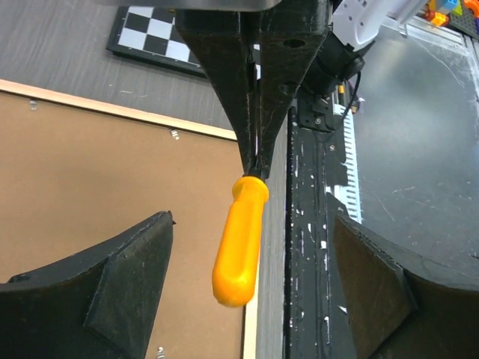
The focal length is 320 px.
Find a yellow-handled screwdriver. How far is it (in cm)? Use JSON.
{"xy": [234, 276], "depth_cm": 11.1}
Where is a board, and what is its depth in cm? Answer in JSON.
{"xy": [66, 164], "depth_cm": 41.3}
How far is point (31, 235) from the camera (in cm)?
37.1
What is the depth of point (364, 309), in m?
0.105
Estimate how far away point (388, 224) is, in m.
0.556
